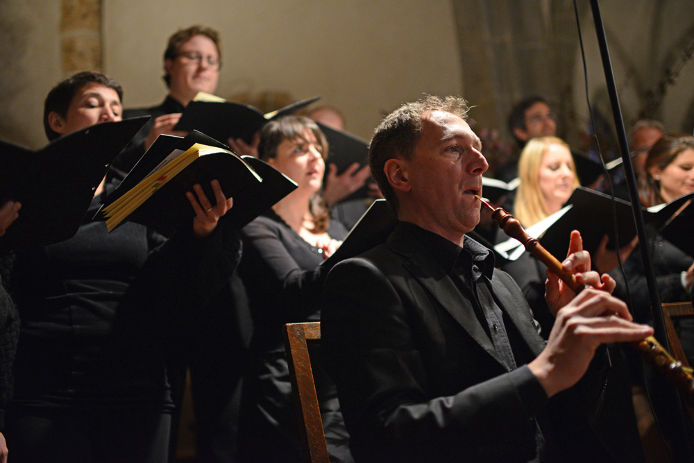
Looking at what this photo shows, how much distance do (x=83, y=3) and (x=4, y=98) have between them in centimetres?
92

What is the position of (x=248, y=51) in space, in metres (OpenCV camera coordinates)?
(-0.82, -1.49, 4.90)

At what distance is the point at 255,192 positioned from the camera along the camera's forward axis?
72.3 inches

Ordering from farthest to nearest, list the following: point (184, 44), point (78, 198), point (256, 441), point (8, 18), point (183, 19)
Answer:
point (183, 19) > point (8, 18) > point (184, 44) > point (256, 441) > point (78, 198)

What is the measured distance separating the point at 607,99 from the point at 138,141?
4.71 metres

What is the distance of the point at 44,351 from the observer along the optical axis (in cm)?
174

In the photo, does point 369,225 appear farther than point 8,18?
No

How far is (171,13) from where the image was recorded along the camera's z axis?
4684 millimetres

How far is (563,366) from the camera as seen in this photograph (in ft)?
3.70

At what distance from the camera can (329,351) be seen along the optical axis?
52.8 inches

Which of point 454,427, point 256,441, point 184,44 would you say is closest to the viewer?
point 454,427

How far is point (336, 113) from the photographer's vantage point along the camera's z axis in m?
4.05

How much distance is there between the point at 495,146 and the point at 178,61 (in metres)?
2.60

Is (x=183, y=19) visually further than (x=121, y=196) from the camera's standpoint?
Yes

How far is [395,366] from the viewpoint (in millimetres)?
1215

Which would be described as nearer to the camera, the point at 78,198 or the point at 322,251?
the point at 78,198

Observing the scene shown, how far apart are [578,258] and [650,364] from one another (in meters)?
0.35

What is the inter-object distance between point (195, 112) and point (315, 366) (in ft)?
3.63

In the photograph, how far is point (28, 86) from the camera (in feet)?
13.0

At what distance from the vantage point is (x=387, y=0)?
5539 mm

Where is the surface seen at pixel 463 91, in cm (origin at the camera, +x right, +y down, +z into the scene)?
(108, -130, 552)

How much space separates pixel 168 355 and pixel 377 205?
99 cm

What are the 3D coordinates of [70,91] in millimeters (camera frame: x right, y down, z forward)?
(-976, -492, 2092)
